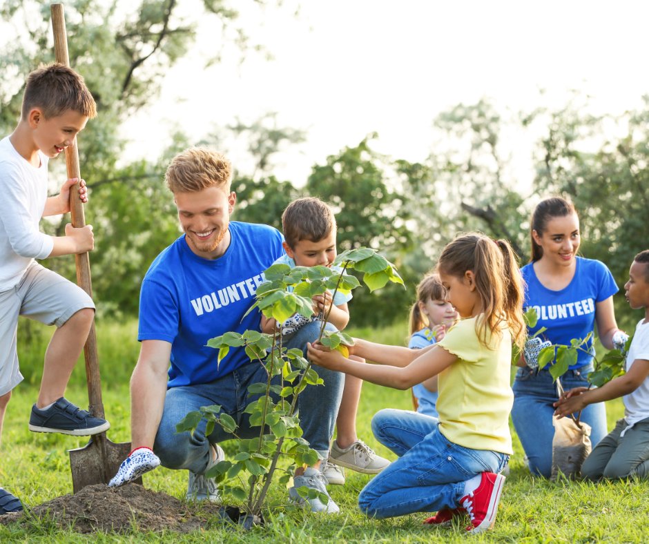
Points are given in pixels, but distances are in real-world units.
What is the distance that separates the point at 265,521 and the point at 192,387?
36.4 inches

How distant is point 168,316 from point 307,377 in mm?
891

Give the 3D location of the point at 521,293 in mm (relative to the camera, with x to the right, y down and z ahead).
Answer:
(891, 95, 3396)

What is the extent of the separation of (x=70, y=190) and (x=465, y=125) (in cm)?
1106

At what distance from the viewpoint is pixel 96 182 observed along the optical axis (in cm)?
1070

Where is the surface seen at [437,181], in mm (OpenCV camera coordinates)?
(2113, -1699, 14062)

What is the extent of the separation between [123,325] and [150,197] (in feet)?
7.21

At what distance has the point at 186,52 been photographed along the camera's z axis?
12.0 metres

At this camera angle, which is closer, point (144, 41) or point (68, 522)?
point (68, 522)

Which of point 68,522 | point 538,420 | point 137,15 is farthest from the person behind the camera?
point 137,15

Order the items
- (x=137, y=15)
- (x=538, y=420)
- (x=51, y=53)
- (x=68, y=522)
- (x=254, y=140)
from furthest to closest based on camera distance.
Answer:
1. (x=254, y=140)
2. (x=137, y=15)
3. (x=51, y=53)
4. (x=538, y=420)
5. (x=68, y=522)

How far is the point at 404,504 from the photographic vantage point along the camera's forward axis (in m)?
3.21

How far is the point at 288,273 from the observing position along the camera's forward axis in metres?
2.93

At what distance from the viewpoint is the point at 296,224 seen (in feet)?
11.8

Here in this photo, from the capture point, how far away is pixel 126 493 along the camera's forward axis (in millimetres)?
3273

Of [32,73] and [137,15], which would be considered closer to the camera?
[32,73]

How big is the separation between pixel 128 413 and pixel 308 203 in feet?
11.9

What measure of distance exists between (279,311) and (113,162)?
28.9 ft

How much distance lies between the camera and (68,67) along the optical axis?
3814 mm

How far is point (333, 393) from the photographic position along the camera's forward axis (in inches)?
142

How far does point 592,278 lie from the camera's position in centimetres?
474

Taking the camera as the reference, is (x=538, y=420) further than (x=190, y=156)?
Yes

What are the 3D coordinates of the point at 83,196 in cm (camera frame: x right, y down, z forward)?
(-131, -41, 409)
